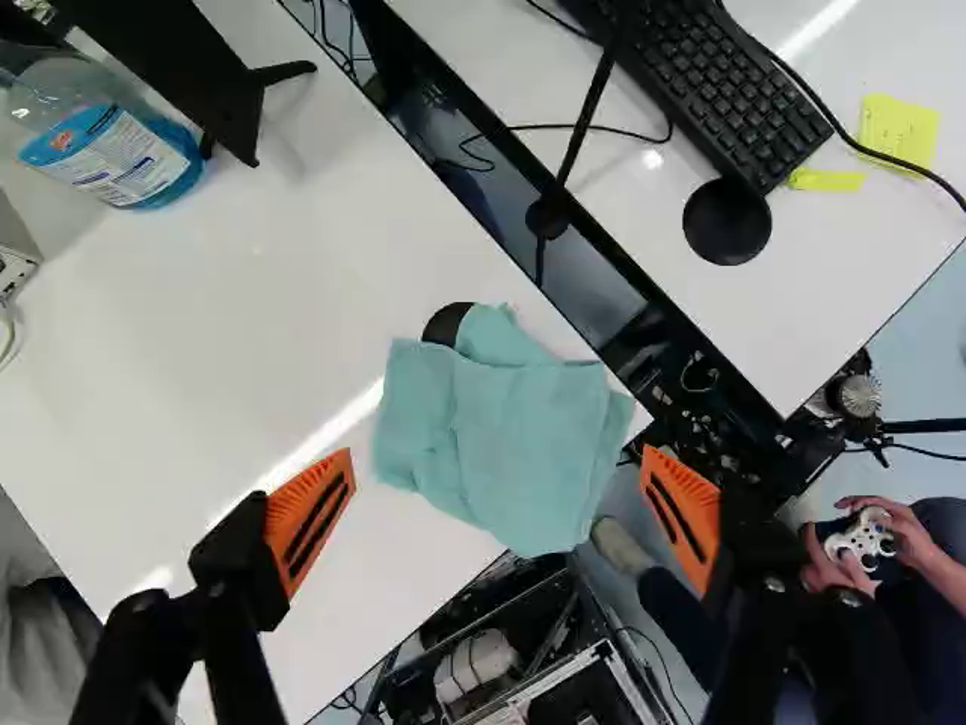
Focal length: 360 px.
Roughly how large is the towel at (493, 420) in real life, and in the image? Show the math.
True span ≈ 24.6 cm
Opposite edges: (388, 363), (606, 481)
Apparent span = √((606 − 388)² + (481 − 363)²) = 248 px
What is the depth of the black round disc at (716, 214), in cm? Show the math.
True span ≈ 8.6 cm
Opposite edges: (692, 195), (760, 250)
Apparent span = √((760 − 692)² + (250 − 195)²) = 87 px
Depth = focal length × true span / apparent span = 360 × 8.6 / 87 = 35.6 cm
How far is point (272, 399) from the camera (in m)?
0.37
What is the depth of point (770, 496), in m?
0.93
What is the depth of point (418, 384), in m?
0.35
